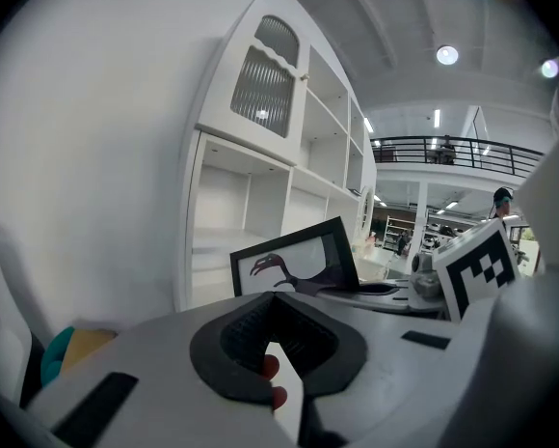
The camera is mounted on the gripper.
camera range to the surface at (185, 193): 253 mm
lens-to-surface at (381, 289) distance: 141 mm
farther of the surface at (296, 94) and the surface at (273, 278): the surface at (296, 94)
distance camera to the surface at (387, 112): 2048 mm
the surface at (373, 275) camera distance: 1239 mm
